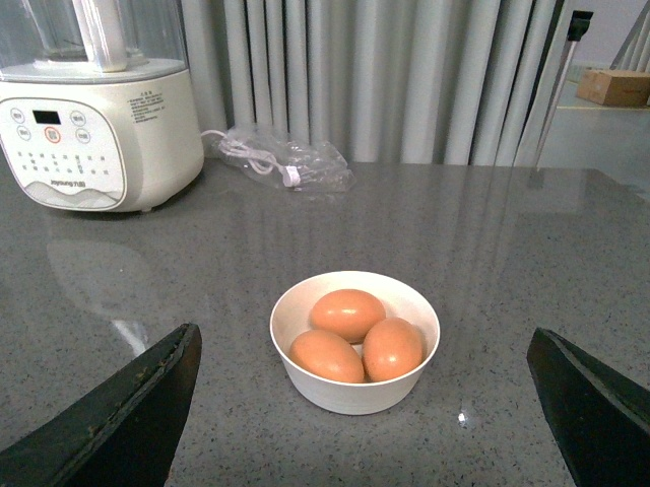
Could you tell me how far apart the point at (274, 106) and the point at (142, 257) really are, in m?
~0.376m.

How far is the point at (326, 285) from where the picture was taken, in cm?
~33.1cm.

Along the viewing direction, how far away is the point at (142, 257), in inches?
~17.5in.

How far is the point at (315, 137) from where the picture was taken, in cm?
~72.3cm.

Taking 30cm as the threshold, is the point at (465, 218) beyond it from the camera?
Yes.

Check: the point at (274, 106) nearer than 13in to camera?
No.

